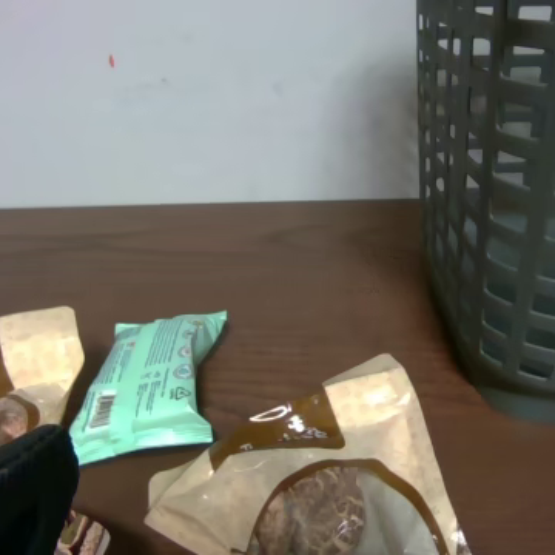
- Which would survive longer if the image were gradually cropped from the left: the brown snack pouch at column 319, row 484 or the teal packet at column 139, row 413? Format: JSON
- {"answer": "the brown snack pouch"}
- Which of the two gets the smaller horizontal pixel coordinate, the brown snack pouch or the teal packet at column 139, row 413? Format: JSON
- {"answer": "the teal packet"}
